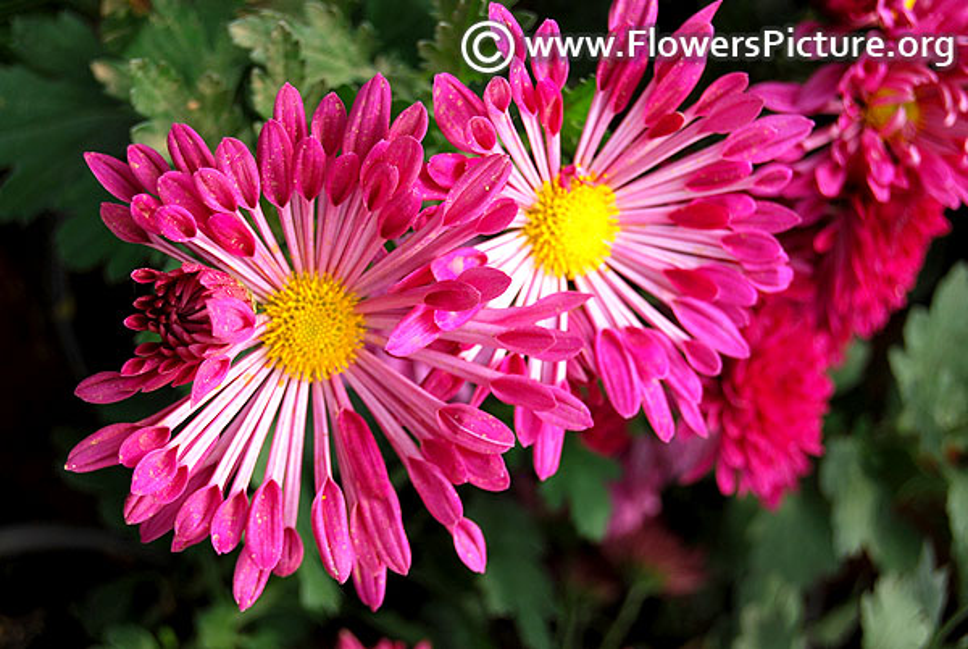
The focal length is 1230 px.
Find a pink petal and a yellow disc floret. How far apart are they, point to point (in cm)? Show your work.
Pink petal: pixel (265, 525), depth ~ 17.4 cm
Yellow disc floret: pixel (313, 326), depth ~ 18.1 cm
Offset in the image plane ~ 2.9 cm
Depth offset = 18.1 - 17.4 = 0.7 cm
Straight-line distance = sqrt(offset in the image plane**2 + depth offset**2) = sqrt(2.9**2 + 0.7**2) = 3.0 cm
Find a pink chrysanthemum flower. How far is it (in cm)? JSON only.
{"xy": [315, 343], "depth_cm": 18.2}
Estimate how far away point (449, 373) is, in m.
0.183
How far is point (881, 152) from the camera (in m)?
0.212
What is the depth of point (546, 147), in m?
0.195
